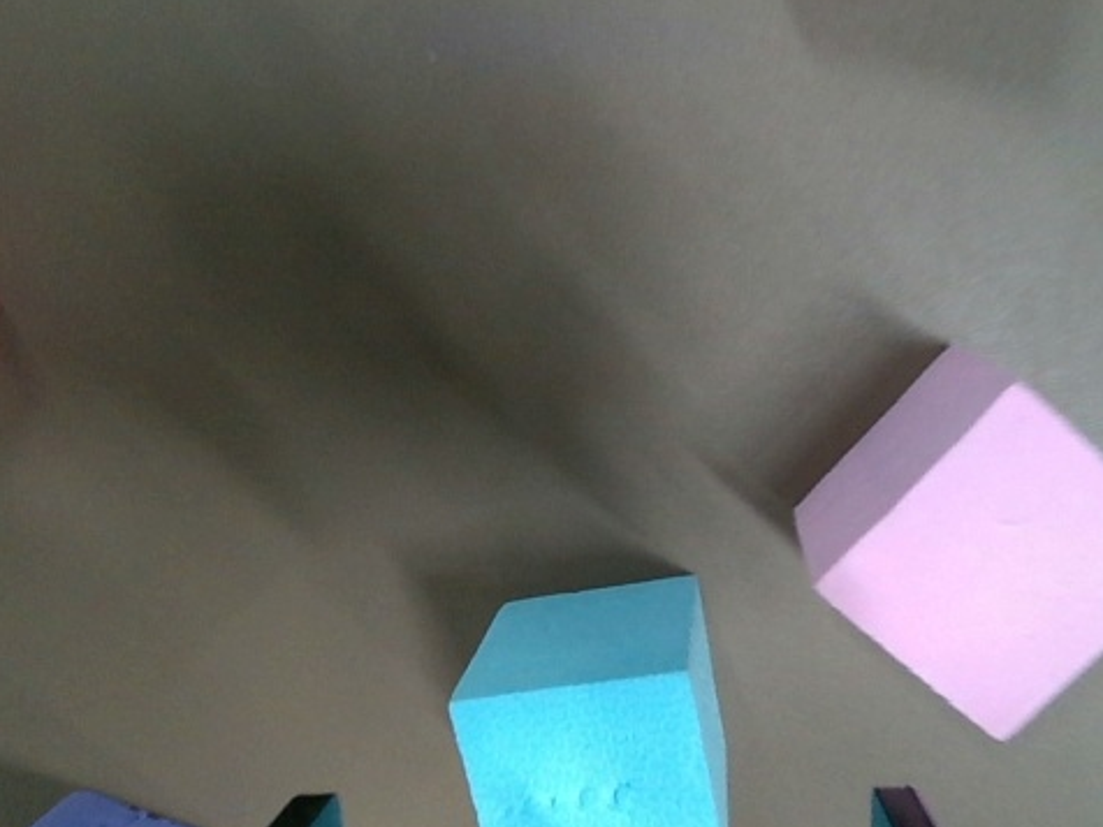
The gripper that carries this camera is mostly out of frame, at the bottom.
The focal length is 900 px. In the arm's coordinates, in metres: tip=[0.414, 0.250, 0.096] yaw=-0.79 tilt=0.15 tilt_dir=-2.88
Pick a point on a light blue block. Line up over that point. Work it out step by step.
Light blue block: pixel (596, 742)
Where the gripper would land: (633, 686)
Gap right in the image ≈ -0.009 m
Gap up in the image ≈ -0.015 m
Image right, in the arm's axes = (cos(yaw), sin(yaw)) = (cos(-0.79), sin(-0.79)) = (0.704, -0.710)
Image up, in the arm's axes = (-sin(yaw), cos(yaw)) = (0.710, 0.704)
Move = gap right × image right + gap up × image up = -0.009 × (0.704, -0.710) + (-0.015) × (0.710, 0.704) = (-0.017, -0.004) m
New position = tip + move = (0.414, 0.250) + (-0.017, -0.004) = (0.397, 0.246) m
Distance to move = √((-0.017)² + (-0.004)²) = 0.017 m
Lined up before the move (within 0.02 m)? 0.017 < 0.02, so yes
